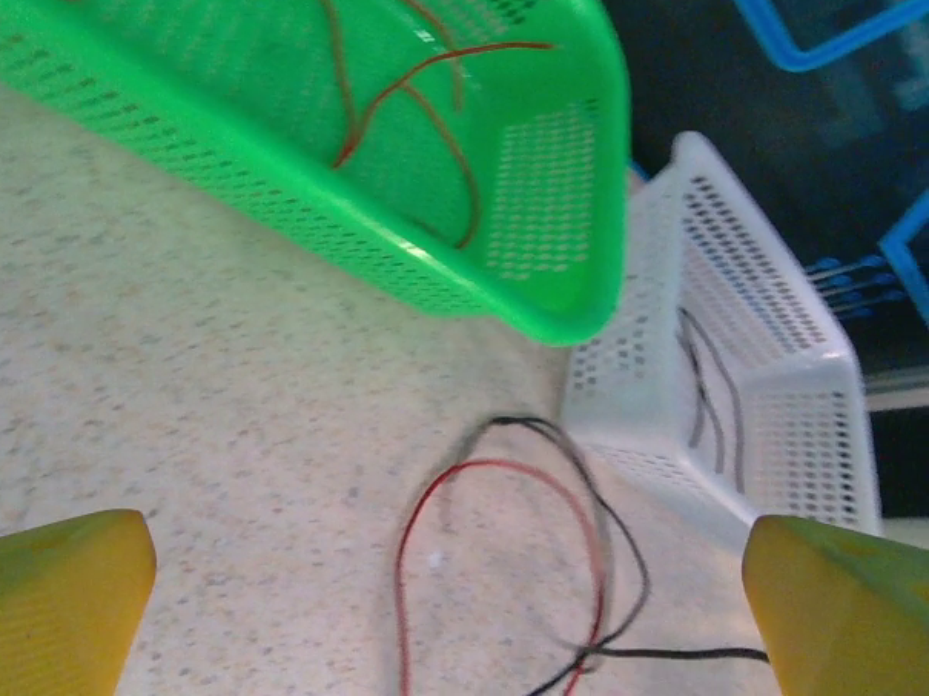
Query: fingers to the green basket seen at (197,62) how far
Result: ~28.0 centimetres
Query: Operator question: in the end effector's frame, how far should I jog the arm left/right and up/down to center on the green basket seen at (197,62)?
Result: 12.3 centimetres left, 5.6 centimetres up
